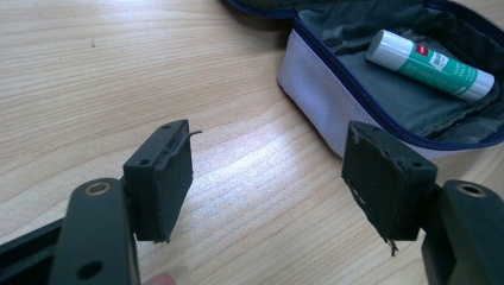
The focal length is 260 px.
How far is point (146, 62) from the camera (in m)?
0.166
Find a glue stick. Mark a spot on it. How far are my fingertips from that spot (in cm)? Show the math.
Where the fingertips would meet: at (263, 131), depth ≈ 10.8 cm
Glue stick: at (432, 65), depth ≈ 20.3 cm
Ahead = object depth - fingertip depth = 20.3 - 10.8 = 9.5 cm
Right of the fingertips ≈ 13.8 cm
Down from the fingertips ≈ -5.7 cm
Distance = sqrt(ahead^2 + right^2 + down^2) = sqrt(9.5^2 + 13.8^2 + (-5.7)^2) = 17.7 cm
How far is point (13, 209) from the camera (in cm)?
10.9
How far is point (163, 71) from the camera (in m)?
0.166
